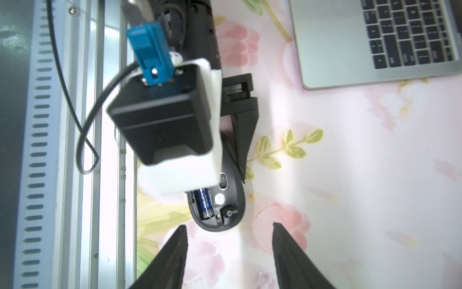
The distance from the camera to the laptop @ x=363, y=41 is 207 mm.
The straight-line distance between the gripper tips and the black mouse is 67 mm.
The lateral shift required before the jaws line up with the laptop @ x=363, y=41 is 171 mm to the right.
The gripper, to aim squarely at the laptop @ x=363, y=41, must move in the image up.
